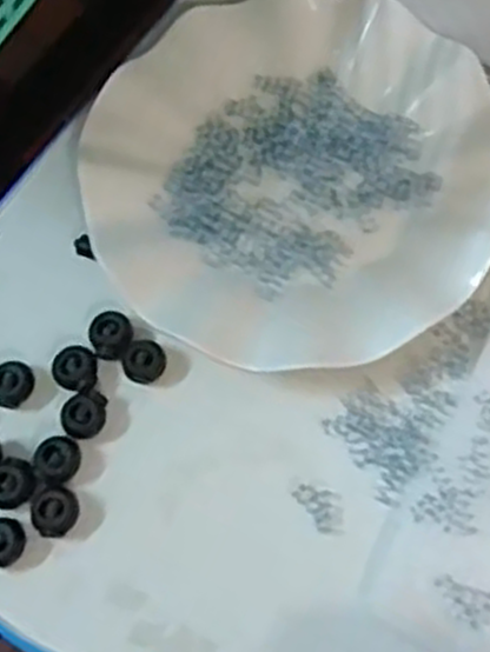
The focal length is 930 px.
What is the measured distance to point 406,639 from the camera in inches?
14.19

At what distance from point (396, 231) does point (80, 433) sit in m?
0.16

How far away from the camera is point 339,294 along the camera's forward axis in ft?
1.29

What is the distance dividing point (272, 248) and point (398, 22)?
0.411 ft

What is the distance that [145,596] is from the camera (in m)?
0.38

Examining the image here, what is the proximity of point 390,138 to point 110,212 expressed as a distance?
0.13 m

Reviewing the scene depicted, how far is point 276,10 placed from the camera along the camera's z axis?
43.0cm

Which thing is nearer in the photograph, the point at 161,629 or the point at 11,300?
the point at 161,629

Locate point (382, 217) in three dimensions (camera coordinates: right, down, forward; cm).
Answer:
(6.0, -4.8, 40.4)

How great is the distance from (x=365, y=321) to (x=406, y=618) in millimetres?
111

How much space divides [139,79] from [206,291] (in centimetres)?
10.8

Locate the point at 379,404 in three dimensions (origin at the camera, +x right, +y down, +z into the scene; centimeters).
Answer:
(5.6, 3.1, 38.9)

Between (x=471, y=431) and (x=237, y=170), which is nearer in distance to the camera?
(x=471, y=431)

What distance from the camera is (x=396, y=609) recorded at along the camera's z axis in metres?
0.36

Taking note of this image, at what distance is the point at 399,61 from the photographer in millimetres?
422

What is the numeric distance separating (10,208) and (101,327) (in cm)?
7.7

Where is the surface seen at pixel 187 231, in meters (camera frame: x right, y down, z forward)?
(-0.025, -0.042, 0.407)

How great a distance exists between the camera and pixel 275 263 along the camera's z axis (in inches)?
15.83

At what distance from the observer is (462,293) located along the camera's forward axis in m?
0.38

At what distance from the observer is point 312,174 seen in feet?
1.36

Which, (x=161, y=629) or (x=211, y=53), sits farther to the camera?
(x=211, y=53)
